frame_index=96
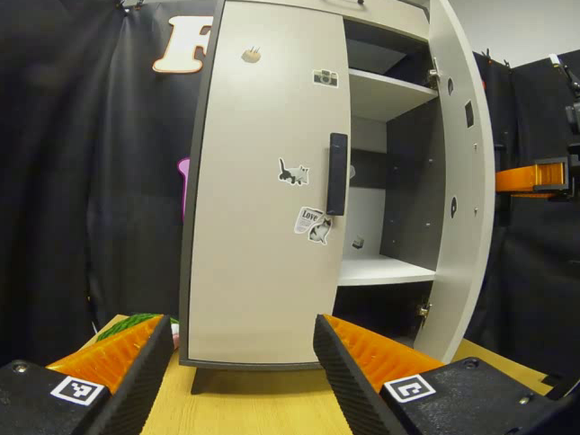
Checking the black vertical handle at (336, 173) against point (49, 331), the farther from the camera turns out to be point (49, 331).
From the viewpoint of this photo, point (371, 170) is 80 centimetres away.
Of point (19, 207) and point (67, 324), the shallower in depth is point (19, 207).
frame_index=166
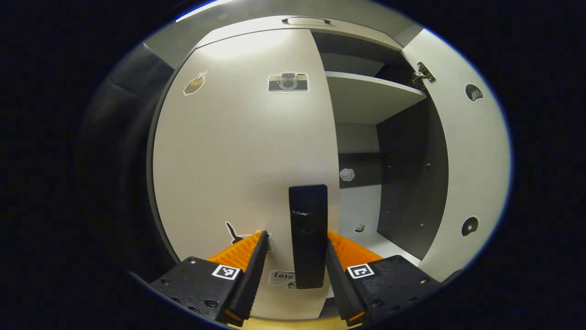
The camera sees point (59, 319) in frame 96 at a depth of 58 centimetres.
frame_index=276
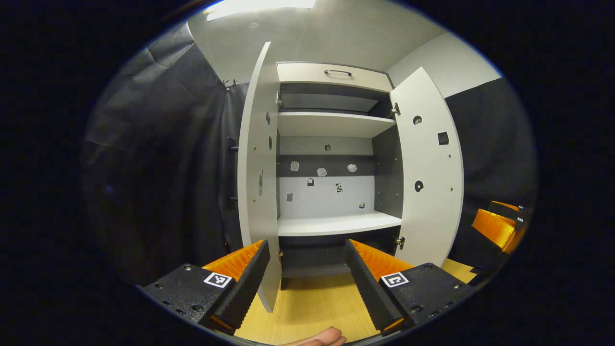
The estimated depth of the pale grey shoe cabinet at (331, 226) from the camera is 53 centimetres.
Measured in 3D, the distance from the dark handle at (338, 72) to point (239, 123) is 68 centimetres.
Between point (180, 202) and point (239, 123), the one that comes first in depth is point (180, 202).
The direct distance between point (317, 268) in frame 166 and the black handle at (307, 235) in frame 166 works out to 5 centimetres.
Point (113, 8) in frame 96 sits 58 centimetres from the camera.
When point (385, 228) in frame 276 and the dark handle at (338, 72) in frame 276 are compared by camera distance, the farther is point (385, 228) in frame 276.
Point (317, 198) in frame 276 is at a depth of 75 centimetres.
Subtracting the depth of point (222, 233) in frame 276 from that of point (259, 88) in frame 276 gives -58 centimetres.
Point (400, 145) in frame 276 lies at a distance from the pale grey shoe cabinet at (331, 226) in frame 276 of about 43 centimetres.
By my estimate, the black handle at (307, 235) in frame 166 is 11 centimetres from the camera.
